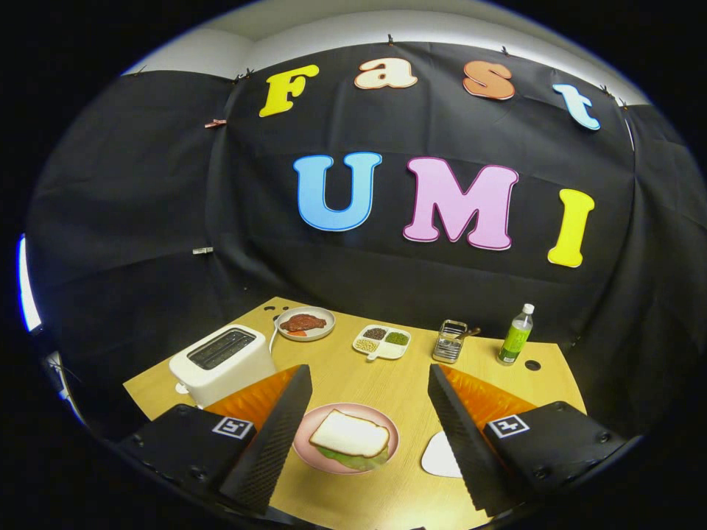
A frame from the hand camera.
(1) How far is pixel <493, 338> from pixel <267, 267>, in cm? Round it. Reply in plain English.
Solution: I'd say 96 centimetres.
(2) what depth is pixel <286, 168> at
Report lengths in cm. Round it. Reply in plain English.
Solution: Roughly 85 centimetres from the viewpoint.
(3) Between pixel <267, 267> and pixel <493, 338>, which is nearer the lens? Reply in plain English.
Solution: Pixel <493, 338> sits closer.
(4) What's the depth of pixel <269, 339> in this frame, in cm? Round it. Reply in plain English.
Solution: I'd estimate 70 centimetres.
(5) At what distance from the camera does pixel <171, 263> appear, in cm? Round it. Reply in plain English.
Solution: I'd estimate 86 centimetres.
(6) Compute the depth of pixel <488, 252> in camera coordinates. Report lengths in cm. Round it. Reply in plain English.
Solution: Roughly 67 centimetres from the viewpoint.
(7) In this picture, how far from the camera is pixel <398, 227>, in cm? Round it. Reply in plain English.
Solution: I'd estimate 76 centimetres.
